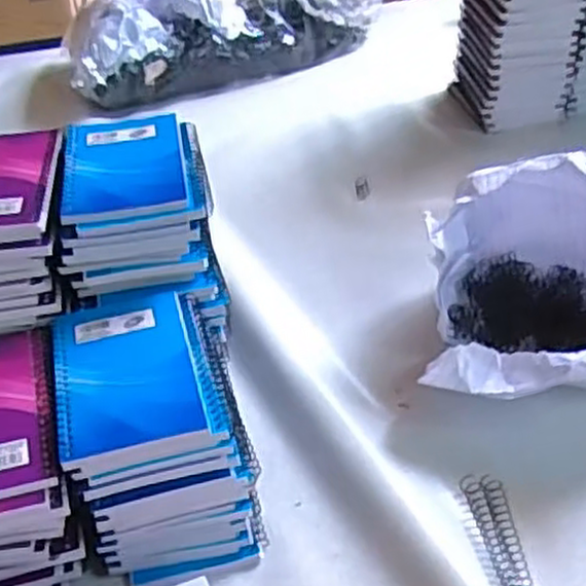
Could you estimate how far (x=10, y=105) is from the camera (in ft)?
3.512

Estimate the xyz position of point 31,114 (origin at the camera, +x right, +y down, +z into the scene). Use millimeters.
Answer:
(-347, -235, 1050)

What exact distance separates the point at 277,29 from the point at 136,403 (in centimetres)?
74.9

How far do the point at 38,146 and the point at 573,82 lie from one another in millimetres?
610

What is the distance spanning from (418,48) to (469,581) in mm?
848

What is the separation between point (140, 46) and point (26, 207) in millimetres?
564

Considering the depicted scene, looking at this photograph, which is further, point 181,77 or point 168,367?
point 181,77

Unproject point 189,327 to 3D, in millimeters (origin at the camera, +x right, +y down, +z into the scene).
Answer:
(-66, 22, 496)

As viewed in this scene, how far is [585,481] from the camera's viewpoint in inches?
20.10

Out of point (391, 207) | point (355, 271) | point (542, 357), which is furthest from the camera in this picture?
point (391, 207)

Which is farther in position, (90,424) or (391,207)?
(391,207)

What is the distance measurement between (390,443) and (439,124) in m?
0.503

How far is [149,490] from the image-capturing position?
17.08 inches

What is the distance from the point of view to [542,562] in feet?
1.503

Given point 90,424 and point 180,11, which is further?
point 180,11

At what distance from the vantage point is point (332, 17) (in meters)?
1.111

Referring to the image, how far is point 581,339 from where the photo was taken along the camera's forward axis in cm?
61.5

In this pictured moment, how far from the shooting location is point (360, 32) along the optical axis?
113.7 centimetres

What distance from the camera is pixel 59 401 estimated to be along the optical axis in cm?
44.4

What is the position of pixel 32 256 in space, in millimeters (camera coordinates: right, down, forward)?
(-166, -23, 498)

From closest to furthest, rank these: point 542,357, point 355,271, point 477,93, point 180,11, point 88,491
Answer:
point 88,491, point 542,357, point 355,271, point 477,93, point 180,11

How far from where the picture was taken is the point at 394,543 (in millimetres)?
480

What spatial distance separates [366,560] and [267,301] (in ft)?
0.859
